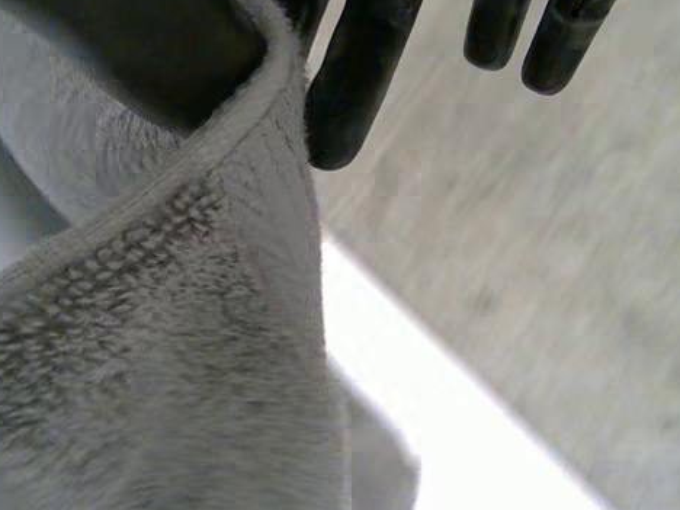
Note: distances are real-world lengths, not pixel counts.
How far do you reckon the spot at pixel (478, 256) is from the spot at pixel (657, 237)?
Roughly 17.5 centimetres

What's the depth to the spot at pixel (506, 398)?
Roughly 63.4 centimetres

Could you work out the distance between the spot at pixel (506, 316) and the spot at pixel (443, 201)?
Roughly 14.3 centimetres

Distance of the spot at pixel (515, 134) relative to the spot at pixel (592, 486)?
Roughly 36.9 centimetres

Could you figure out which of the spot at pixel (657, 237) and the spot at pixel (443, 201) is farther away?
The spot at pixel (443, 201)

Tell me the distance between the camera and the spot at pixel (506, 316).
Roughly 63.0 centimetres

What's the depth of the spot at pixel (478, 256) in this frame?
Roughly 64.1 centimetres

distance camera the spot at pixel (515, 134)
Roughly 61.4 centimetres

